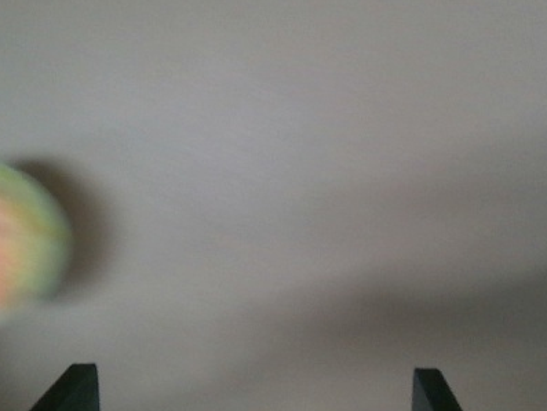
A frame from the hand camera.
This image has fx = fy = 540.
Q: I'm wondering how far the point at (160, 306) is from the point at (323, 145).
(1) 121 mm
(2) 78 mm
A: 1
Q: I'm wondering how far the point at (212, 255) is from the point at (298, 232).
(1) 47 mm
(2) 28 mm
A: 1
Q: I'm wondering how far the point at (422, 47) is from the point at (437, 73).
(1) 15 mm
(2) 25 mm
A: 1
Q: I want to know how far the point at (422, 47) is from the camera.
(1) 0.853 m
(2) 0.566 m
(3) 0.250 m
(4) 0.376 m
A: 3
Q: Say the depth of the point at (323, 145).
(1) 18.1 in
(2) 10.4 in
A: 2
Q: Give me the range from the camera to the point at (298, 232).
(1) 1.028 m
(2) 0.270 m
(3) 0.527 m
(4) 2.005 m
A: 2
